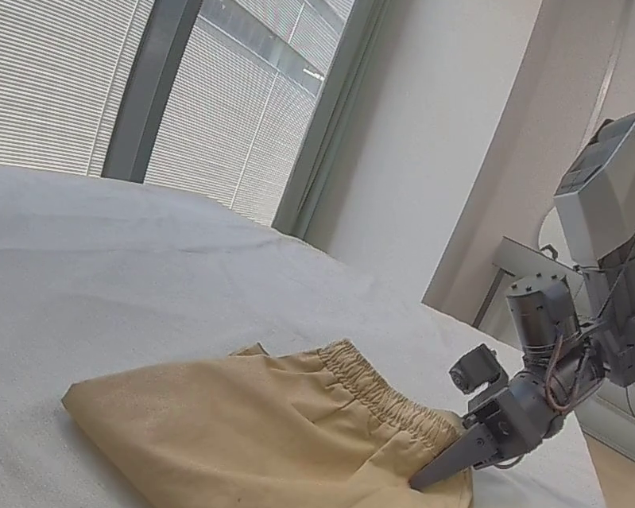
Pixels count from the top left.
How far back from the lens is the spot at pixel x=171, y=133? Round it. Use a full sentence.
Along the camera's viewing axis, the spot at pixel x=171, y=133 is 1.54 m out.

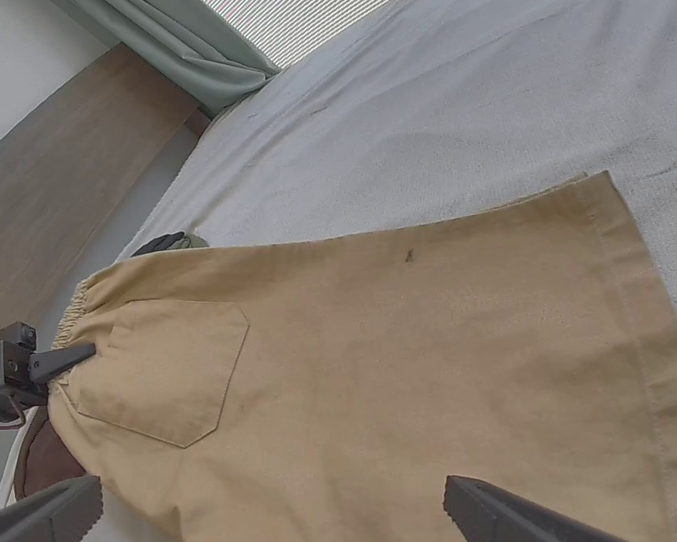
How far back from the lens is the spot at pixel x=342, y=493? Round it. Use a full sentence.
Along the camera's viewing axis, the spot at pixel x=342, y=493 is 0.17 m out.

